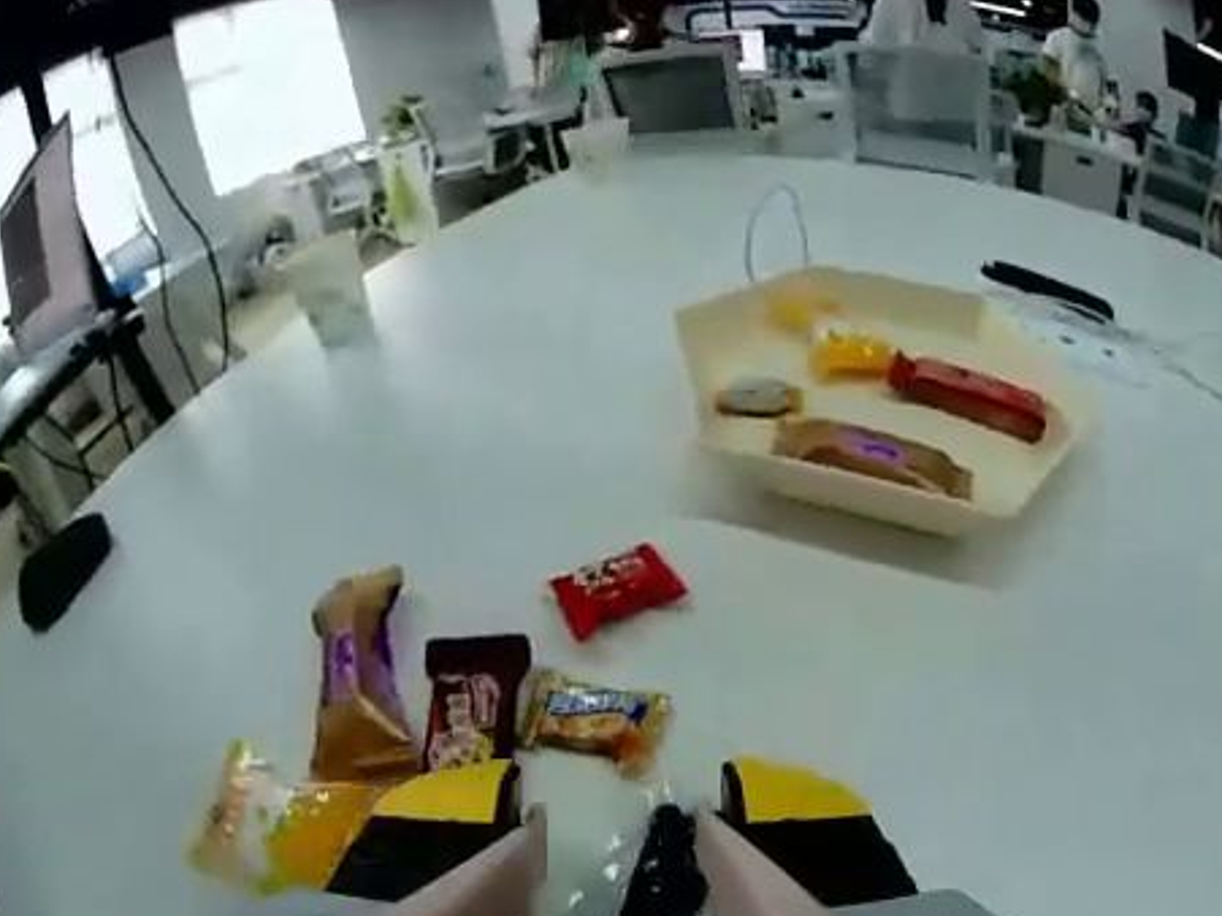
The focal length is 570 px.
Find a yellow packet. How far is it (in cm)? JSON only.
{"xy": [272, 825], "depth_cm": 12.5}
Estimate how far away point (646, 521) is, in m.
0.227
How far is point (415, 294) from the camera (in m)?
0.487
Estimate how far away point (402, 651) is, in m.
0.194
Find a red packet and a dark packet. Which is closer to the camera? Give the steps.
Red packet: pixel (616, 589), depth ≈ 18.7 cm
Dark packet: pixel (472, 695), depth ≈ 16.4 cm
Compare the depths: 16.4 < 18.7
Answer: dark packet
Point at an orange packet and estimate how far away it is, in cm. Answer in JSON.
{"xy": [597, 716], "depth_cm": 15.9}
